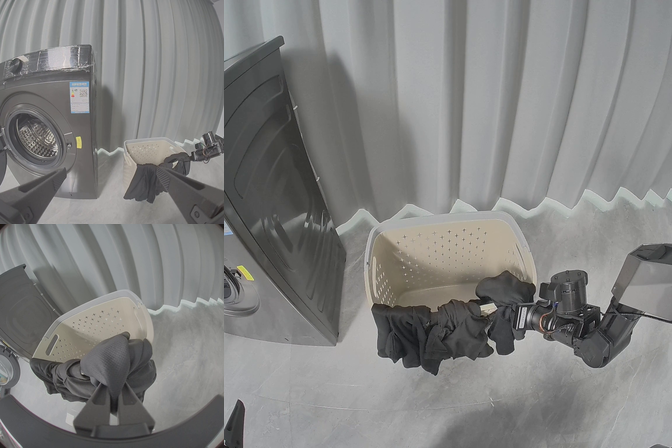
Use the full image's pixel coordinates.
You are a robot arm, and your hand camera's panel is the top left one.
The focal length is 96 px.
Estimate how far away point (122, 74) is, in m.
0.84
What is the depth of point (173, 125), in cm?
105.9
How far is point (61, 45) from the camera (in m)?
0.68
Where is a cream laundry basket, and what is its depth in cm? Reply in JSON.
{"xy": [144, 151], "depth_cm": 70.5}
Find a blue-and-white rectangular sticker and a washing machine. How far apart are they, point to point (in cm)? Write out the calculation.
Blue-and-white rectangular sticker: pixel (79, 96), depth ≈ 31.7 cm
Washing machine: pixel (42, 89), depth ≈ 29.4 cm
Difference in the image plane ≈ 14.2 cm
Depth difference = 31.7 - 29.4 = 2.3 cm
Total distance = √(difference in the image plane² + depth difference²) = √(14.2² + 2.3²) = 14.4 cm
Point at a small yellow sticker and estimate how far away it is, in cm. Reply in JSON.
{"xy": [79, 142], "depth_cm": 37.2}
